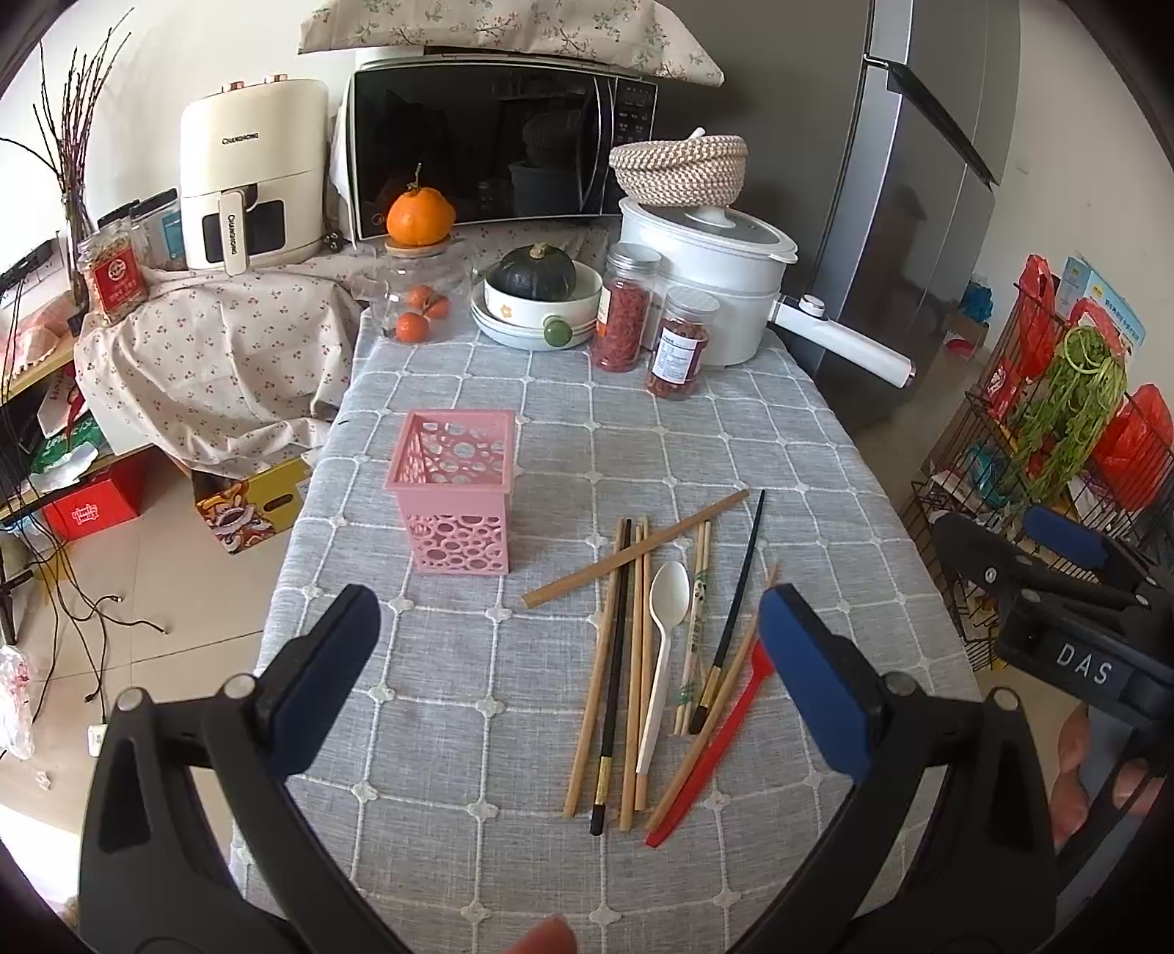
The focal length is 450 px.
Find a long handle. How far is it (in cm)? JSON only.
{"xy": [711, 756], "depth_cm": 23.2}
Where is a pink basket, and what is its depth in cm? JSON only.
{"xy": [446, 518], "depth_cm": 27.9}
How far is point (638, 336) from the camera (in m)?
0.506
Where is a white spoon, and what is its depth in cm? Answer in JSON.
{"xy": [670, 588], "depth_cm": 32.7}
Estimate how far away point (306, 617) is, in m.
0.279
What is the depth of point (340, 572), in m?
0.311
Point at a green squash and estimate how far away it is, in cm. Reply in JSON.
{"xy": [536, 273], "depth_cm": 50.4}
